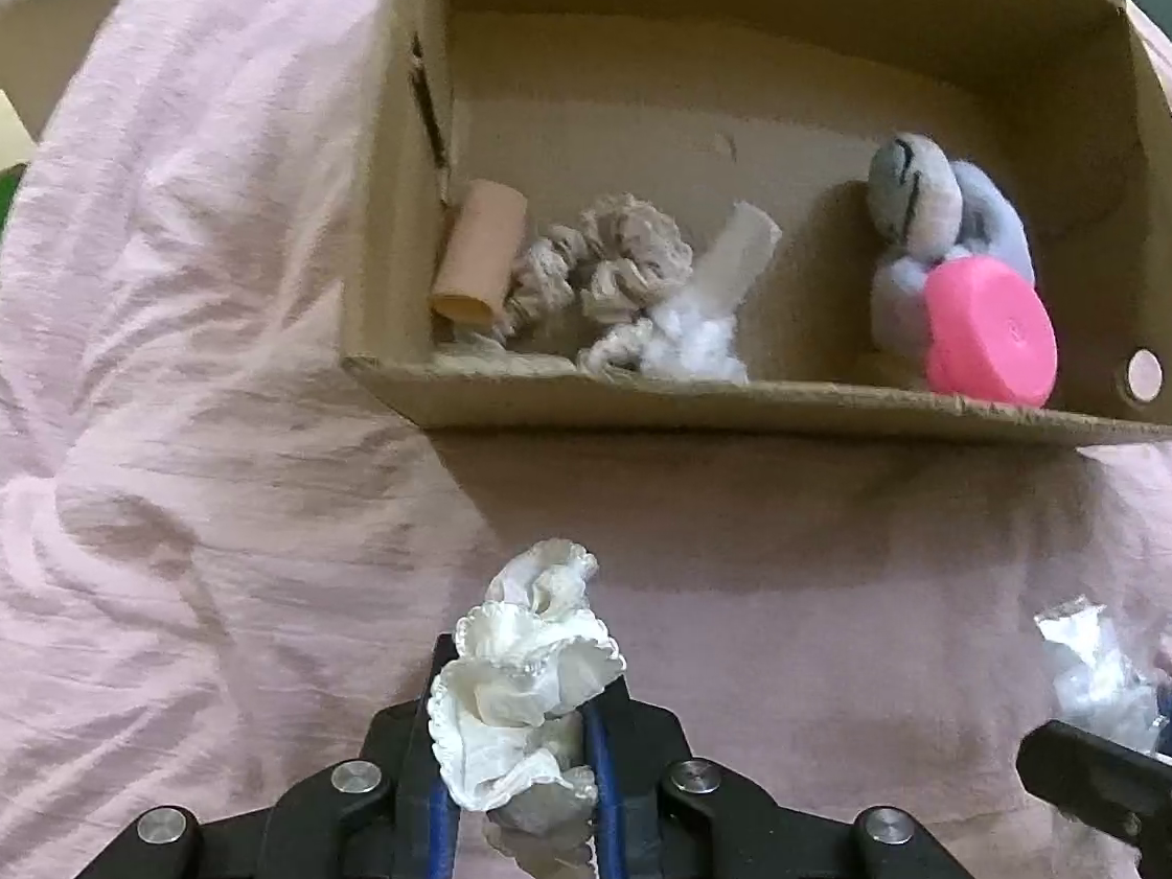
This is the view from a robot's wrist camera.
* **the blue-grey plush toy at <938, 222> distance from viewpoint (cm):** 15.6
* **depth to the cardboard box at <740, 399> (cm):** 11.3
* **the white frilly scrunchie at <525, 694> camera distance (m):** 0.092
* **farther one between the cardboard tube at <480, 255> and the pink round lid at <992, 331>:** cardboard tube
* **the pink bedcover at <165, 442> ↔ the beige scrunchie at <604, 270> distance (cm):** 14.6
